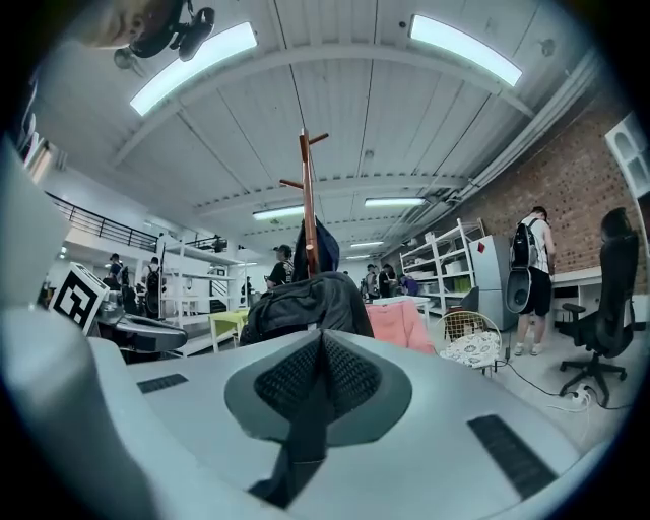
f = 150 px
the spot at (377,166)/the spot at (453,296) farther from lens: the spot at (453,296)
camera range to the spot at (284,167): 211 cm
the spot at (269,158) depth value: 190 cm
measured depth of the spot at (249,168): 200 cm
depth at the spot at (416,323): 130 cm
